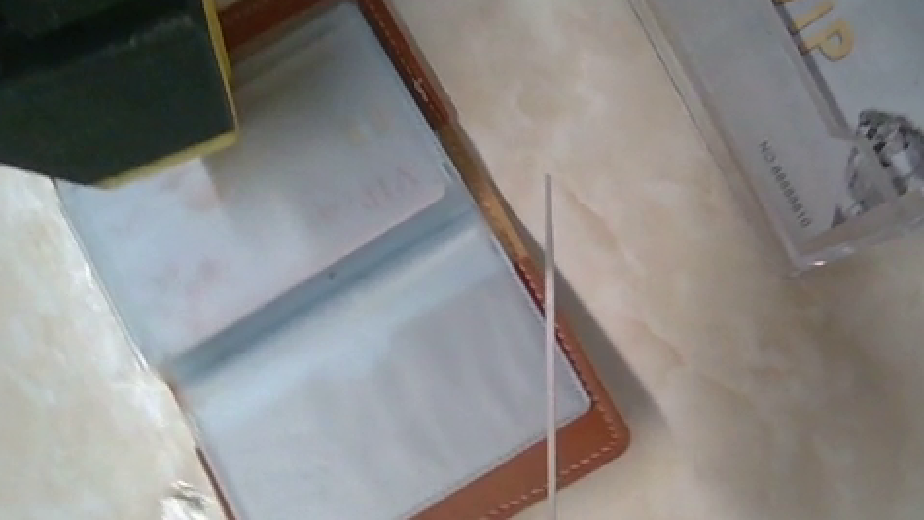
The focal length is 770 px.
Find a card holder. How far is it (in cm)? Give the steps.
Position in the image: (323, 281)
Endpoints: (161, 370), (498, 200)
Size in pixels = √((498 − 161)² + (370 − 200)²) = 377 px
Real size ≈ 10.1 cm
Distance from the camera = focal length × real size / size in pixels = 770 × 10.1 / 377 = 20.6 cm
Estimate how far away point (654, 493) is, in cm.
21.6
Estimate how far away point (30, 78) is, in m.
0.136
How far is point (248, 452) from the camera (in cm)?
20.2
